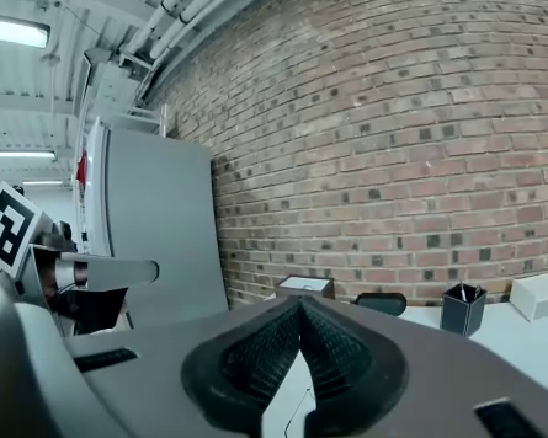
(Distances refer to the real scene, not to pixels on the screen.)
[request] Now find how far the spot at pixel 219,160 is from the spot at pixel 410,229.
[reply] Approximately 38.1 in.
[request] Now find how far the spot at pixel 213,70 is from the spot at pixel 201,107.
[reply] Approximately 10.2 in.
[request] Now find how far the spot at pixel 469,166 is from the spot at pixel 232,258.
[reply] Approximately 44.0 in.
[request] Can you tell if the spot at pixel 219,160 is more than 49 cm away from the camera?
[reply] Yes.
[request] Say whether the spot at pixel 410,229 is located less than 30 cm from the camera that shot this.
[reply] No.
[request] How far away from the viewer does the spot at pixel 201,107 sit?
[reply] Approximately 42.6 in.
